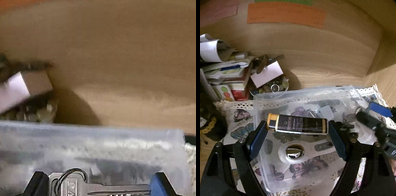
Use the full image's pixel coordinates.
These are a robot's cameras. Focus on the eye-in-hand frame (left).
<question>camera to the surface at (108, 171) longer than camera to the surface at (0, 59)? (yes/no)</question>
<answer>No</answer>
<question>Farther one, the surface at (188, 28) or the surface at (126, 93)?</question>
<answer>Between the surface at (188, 28) and the surface at (126, 93), the greater distance from the camera belongs to the surface at (126, 93).</answer>
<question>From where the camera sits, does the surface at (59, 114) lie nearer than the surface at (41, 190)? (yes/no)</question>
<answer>No</answer>
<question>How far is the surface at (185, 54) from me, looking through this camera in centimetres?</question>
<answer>The picture puts the surface at (185, 54) at a depth of 26.5 centimeters.</answer>
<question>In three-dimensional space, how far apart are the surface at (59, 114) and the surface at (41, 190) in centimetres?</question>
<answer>The direct distance between the surface at (59, 114) and the surface at (41, 190) works out to 27.2 centimeters.</answer>
